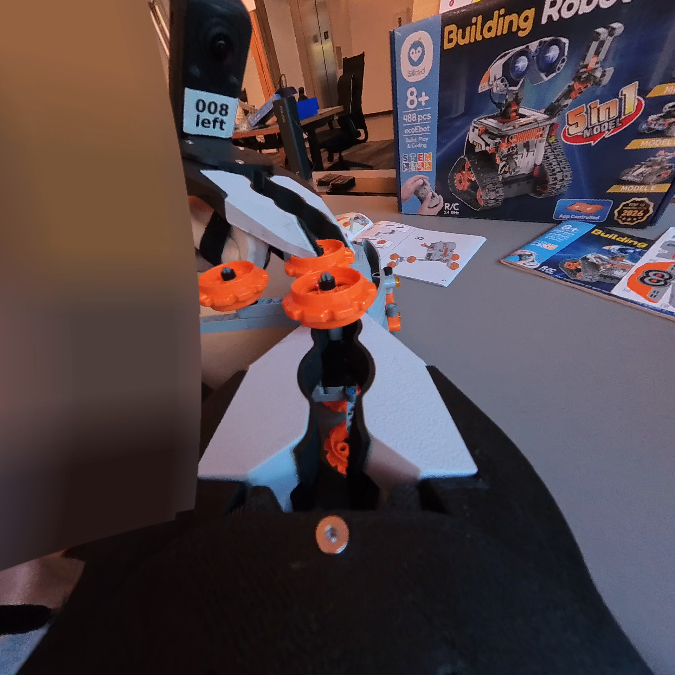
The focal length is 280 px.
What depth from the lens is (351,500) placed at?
169mm

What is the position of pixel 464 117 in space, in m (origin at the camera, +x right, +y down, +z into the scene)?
(0.160, -0.277, 0.357)

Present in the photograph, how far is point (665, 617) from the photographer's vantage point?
0.401ft

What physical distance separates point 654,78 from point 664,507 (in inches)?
14.33

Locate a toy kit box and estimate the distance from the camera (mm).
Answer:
(529, 109), 319 mm

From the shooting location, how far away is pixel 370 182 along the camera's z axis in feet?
2.174

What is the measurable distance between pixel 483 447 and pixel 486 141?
42.9cm

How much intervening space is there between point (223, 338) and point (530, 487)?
12.57 inches

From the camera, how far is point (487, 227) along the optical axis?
0.400 metres

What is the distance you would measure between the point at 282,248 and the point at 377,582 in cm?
14.8

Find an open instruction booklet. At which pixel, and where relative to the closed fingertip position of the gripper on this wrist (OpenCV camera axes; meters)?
(431, 252), offset (0.127, -0.101, 0.225)

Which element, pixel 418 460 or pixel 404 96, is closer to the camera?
pixel 418 460

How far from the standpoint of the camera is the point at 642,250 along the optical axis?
297mm

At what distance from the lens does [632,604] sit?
0.127 meters

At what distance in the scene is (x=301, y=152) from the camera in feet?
2.426

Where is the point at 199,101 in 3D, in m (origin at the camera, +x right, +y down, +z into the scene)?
(-0.096, -0.164, 0.197)

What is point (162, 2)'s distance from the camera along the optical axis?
4578 mm

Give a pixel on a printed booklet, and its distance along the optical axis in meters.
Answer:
(584, 263), 0.300 meters

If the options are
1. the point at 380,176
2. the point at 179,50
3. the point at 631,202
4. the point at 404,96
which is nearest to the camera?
the point at 179,50

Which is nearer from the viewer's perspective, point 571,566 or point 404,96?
point 571,566
